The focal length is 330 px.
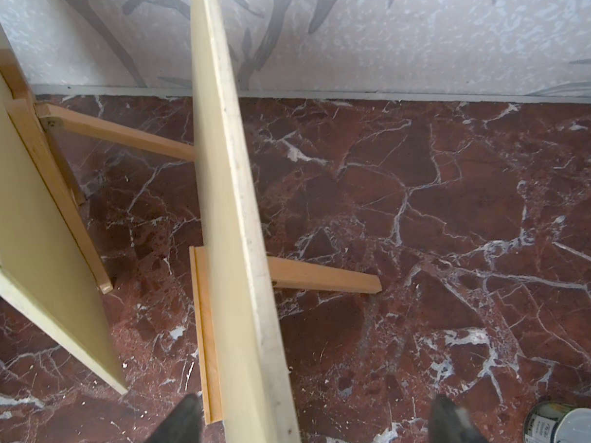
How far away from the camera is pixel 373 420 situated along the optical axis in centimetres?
37.9

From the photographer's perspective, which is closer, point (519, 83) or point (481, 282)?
point (481, 282)

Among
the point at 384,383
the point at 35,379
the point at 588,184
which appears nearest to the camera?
the point at 384,383

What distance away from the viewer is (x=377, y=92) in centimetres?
54.7

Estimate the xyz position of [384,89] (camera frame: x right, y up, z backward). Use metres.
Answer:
(0.150, 0.207, -0.544)

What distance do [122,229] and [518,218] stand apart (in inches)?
22.65

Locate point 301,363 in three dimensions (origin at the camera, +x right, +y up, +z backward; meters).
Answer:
(0.009, -0.166, -0.414)

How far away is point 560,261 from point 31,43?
0.883 meters

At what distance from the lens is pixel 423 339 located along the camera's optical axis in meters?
0.398

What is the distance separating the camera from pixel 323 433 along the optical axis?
1.259 ft

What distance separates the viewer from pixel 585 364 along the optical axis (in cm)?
35.8

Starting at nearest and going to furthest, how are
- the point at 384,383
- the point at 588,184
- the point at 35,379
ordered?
1. the point at 384,383
2. the point at 588,184
3. the point at 35,379

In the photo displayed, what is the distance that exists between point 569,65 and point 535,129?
0.092 m

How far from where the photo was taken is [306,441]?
38.4 centimetres

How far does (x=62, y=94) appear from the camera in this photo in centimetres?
64.6

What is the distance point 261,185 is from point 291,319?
0.636 ft

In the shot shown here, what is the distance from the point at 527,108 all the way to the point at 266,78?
41.6cm

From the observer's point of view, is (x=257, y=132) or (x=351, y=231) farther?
(x=257, y=132)

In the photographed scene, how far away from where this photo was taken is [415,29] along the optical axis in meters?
0.444

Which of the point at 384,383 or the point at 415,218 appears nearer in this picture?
the point at 384,383

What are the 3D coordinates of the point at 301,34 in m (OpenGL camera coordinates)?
(0.011, 0.257, -0.483)

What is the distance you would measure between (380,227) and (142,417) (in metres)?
0.384

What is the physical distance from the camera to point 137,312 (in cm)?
47.4
